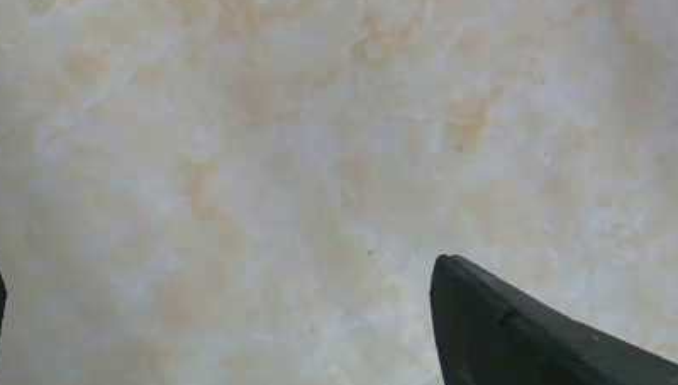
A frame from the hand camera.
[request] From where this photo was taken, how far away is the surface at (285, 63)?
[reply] about 50.4 cm
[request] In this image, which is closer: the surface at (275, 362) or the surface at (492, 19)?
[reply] the surface at (275, 362)
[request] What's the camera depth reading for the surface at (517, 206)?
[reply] about 53.9 cm
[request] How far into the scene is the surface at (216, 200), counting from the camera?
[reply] about 47.2 cm
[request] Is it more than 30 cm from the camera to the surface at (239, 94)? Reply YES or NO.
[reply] YES
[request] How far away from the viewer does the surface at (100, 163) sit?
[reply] about 45.3 cm
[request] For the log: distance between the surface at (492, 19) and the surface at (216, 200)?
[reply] about 24.8 cm
